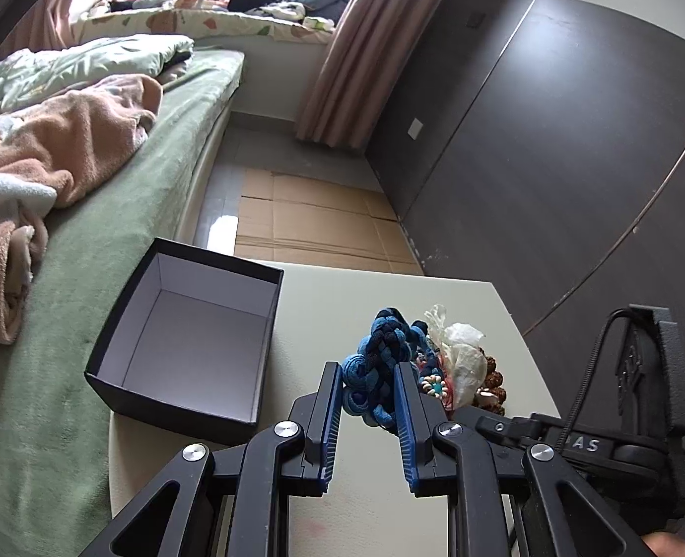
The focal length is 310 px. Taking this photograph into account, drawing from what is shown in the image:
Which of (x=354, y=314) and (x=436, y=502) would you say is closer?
(x=436, y=502)

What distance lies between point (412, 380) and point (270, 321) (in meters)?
0.110

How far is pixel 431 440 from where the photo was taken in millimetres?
73

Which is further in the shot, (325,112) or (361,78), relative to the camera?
(325,112)

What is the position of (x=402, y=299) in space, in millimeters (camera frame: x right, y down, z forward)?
(63, 23, 320)

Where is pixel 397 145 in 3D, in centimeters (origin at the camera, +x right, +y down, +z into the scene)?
(25.7, -64.9, 137.5)

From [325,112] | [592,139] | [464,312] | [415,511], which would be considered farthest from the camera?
[325,112]

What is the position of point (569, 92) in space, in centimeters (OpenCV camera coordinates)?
(59.2, -51.5, 53.4)

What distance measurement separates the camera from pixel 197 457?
0.064 metres

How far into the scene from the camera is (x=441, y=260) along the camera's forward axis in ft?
3.370

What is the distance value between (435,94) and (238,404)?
1356 millimetres

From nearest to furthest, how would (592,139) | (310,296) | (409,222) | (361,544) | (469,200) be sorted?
(361,544)
(310,296)
(592,139)
(469,200)
(409,222)

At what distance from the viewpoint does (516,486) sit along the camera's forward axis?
55 millimetres

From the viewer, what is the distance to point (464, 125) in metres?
0.941

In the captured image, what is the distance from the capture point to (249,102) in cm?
138.6

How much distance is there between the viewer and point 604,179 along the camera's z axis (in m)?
0.476

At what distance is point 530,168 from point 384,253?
0.600 meters

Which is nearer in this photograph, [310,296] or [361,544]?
[361,544]

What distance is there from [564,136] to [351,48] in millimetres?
1049

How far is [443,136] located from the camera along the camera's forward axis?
105.2 centimetres

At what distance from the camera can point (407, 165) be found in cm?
127.9

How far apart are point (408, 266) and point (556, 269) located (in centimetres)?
57.4

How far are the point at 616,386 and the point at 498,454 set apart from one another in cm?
65.0
